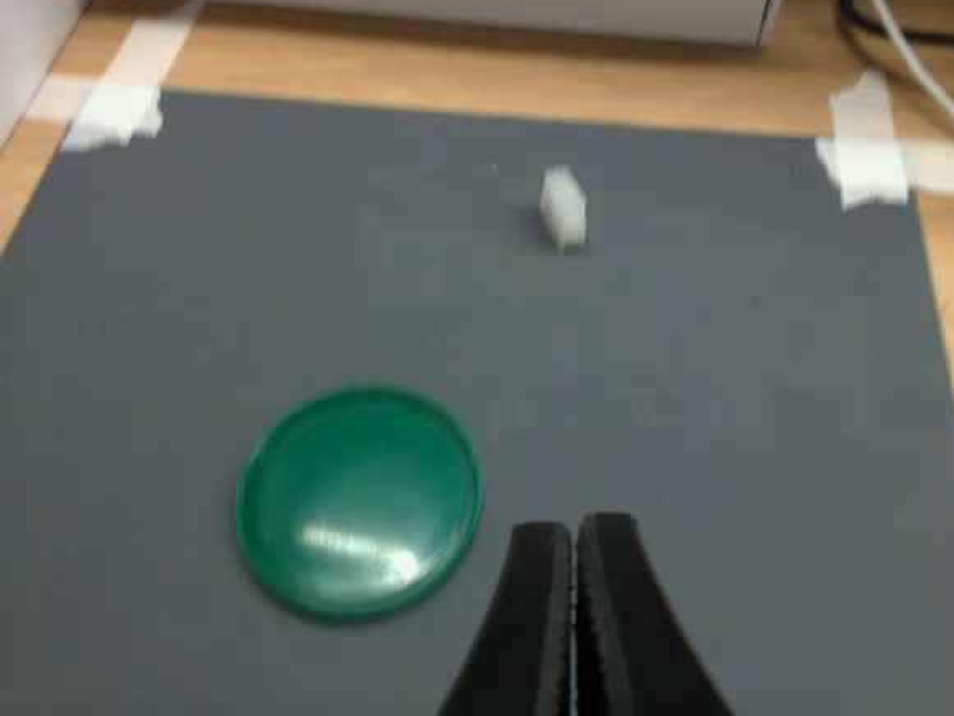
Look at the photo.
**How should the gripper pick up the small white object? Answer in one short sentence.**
Close the jaws gently across its narrow sides, as it is small and could slip.

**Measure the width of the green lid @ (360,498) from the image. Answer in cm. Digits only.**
8.5

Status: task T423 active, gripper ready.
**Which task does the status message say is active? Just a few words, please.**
Task T423

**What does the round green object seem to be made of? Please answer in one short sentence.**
It looks like it is made of shiny plastic.

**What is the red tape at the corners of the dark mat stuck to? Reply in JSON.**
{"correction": "The tape is white, not red", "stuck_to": "the dark mat and the wooden surface"}

